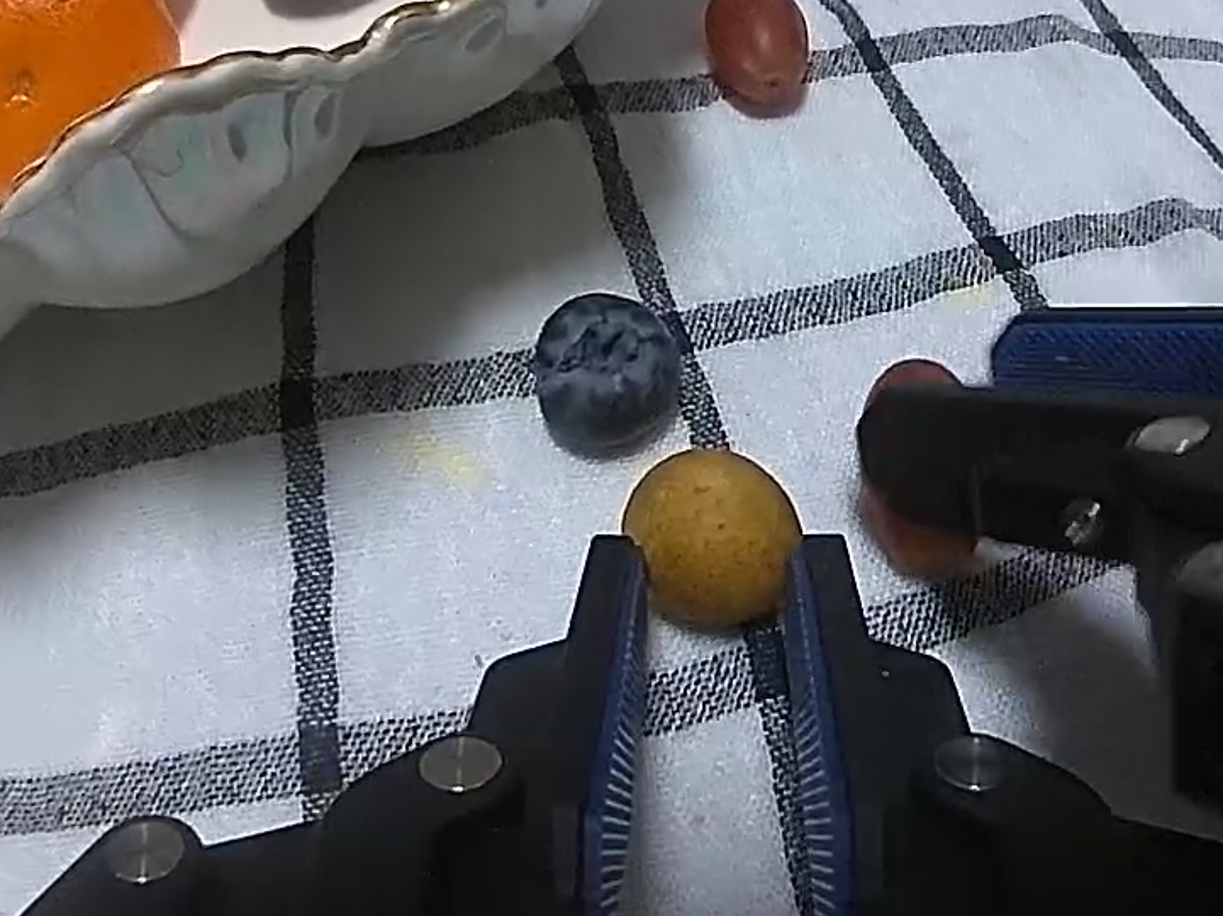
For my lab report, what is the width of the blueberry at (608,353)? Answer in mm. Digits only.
20
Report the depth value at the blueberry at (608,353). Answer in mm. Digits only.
143
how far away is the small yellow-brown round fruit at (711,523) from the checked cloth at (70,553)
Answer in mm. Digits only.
95
